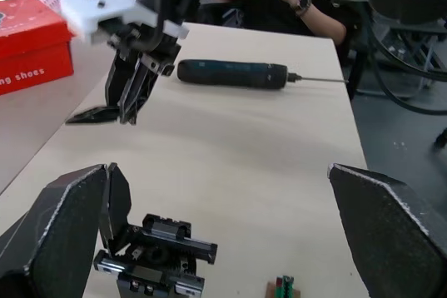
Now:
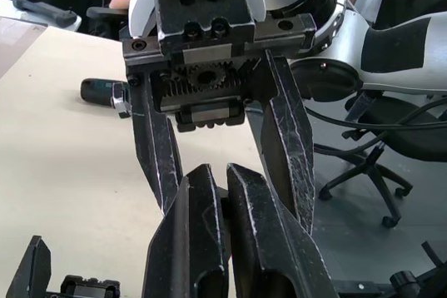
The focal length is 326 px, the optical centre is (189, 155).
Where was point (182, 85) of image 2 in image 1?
moved
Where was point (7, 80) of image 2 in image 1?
hidden
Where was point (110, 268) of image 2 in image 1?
[193, 223]
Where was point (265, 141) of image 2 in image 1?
moved
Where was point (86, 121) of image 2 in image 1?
[182, 98]
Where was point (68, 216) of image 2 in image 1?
[160, 178]
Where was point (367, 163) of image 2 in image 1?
out of view
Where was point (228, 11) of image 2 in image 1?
moved
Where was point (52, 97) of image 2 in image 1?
hidden
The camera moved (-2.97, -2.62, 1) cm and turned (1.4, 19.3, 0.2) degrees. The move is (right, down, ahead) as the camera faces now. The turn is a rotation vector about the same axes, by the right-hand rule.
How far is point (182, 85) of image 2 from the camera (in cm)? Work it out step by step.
In image 1: it moved, so can't triangulate
Estimated depth ≈ 13.8 cm
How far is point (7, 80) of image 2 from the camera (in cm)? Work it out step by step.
In image 1: hidden, so can't triangulate
Estimated depth ≈ 47.1 cm
